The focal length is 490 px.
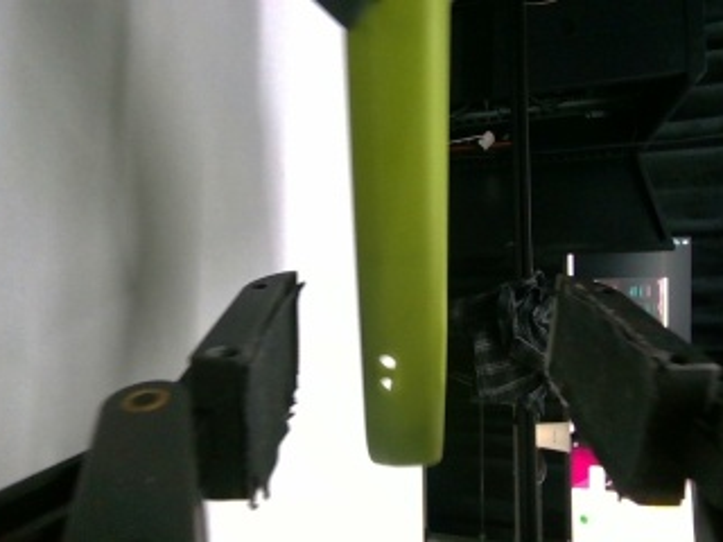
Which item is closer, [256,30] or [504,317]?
[256,30]

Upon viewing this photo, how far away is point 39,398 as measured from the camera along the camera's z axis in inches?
4.27

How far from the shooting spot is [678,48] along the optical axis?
1076mm

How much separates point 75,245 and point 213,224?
53mm

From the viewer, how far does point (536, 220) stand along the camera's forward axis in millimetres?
1344

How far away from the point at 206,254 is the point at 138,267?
29 millimetres

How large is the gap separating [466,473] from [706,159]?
1.73 meters

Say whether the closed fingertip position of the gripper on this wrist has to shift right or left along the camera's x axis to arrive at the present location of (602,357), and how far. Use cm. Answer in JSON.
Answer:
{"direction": "right", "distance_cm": 2.8}

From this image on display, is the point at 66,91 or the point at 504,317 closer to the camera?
the point at 66,91

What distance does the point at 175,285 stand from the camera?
14.9 cm

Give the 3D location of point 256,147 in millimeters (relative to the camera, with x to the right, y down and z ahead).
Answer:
(-41, -48, 194)

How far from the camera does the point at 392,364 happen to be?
0.09 meters

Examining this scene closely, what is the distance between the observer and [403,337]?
8.8 cm

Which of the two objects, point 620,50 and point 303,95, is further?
point 620,50

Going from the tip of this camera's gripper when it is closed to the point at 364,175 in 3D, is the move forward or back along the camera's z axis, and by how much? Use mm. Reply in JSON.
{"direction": "back", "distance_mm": 30}

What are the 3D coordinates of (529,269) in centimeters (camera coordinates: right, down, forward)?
(37.6, -0.3, 108.5)

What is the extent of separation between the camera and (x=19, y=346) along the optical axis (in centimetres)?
10.5

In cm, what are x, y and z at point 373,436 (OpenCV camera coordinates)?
(0.2, 3.3, 9.6)

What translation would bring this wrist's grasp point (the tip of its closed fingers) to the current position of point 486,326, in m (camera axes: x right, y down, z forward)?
(0.265, 0.116, 0.966)

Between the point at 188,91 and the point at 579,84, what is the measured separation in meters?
1.21

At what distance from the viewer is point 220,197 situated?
17.1 centimetres

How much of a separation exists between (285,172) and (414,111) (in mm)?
150

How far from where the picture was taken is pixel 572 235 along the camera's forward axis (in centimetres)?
130.8

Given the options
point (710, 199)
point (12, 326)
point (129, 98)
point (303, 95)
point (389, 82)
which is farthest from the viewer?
point (710, 199)

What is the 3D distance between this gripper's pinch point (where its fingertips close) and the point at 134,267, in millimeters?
78

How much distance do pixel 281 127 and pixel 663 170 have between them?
2.40 meters

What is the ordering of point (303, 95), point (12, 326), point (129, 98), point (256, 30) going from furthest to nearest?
point (303, 95)
point (256, 30)
point (129, 98)
point (12, 326)
